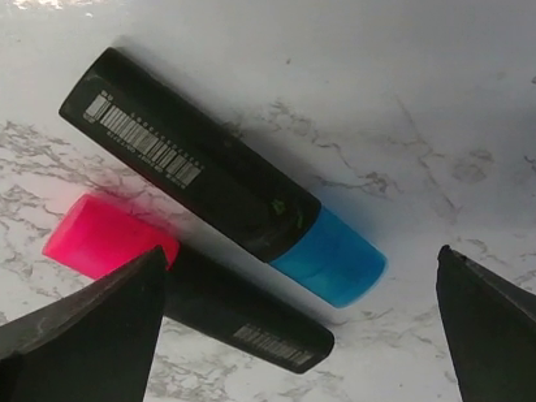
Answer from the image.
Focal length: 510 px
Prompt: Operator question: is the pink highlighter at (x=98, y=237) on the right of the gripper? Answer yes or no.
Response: no

